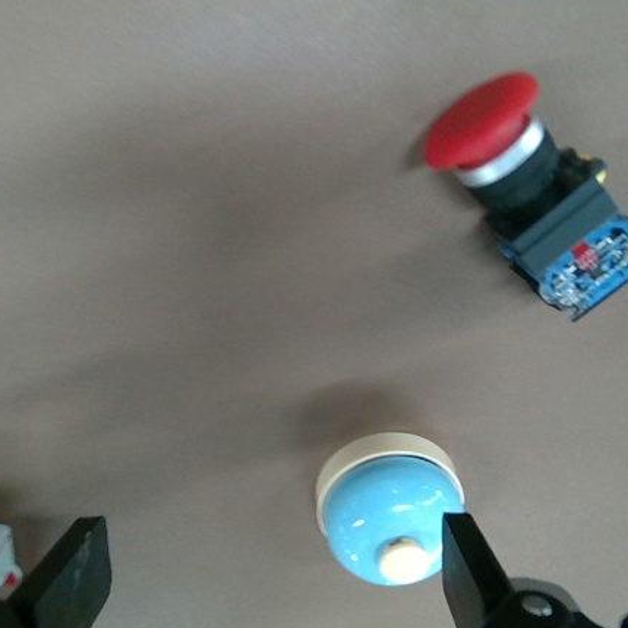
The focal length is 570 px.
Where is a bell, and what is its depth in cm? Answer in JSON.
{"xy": [388, 518], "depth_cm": 21.9}
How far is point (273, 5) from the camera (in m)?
0.173
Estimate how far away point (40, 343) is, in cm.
21.7
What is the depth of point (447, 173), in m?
0.196
